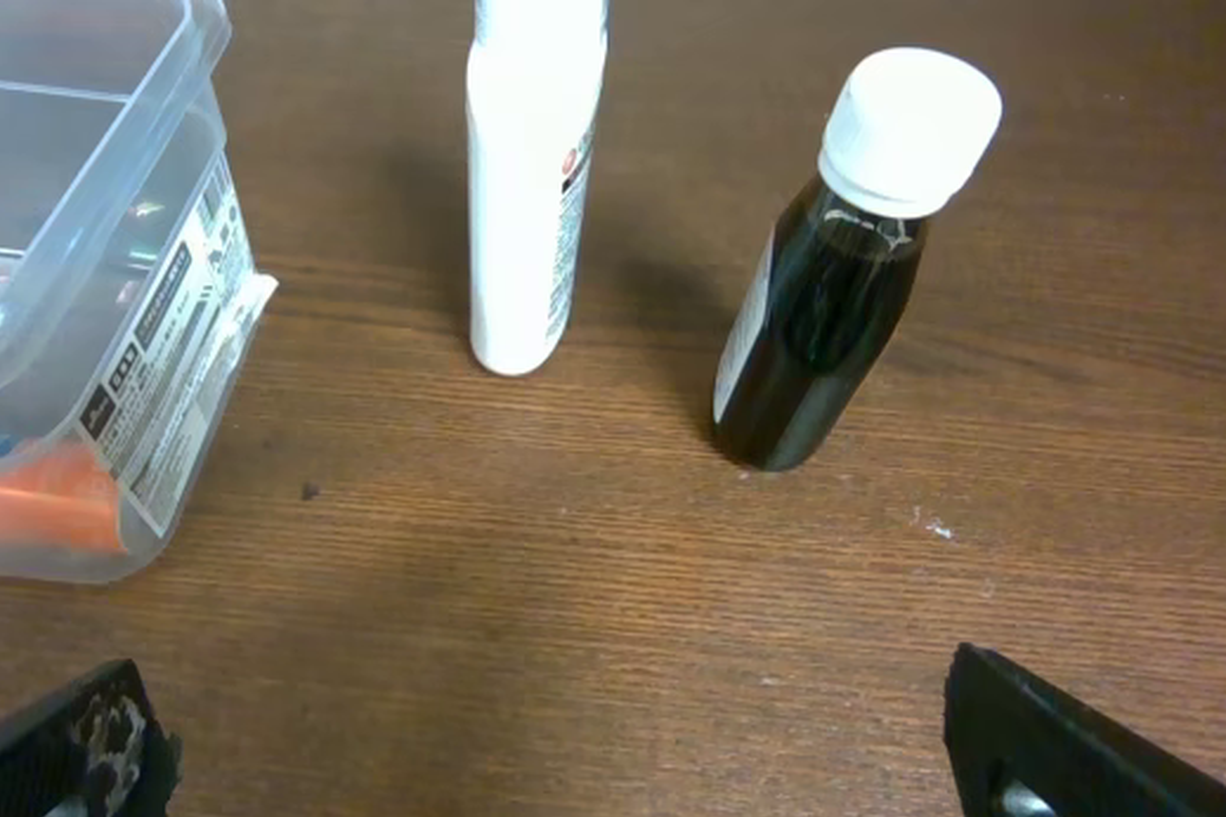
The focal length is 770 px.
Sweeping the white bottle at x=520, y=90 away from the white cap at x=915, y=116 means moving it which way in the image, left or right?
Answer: Left.
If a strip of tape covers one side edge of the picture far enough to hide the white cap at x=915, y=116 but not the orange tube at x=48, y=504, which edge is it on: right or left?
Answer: Right.
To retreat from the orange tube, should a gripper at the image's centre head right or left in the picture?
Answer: Right.
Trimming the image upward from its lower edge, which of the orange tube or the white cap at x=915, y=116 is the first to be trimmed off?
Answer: The orange tube.
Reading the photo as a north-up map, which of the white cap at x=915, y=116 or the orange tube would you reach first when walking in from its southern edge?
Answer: The orange tube.
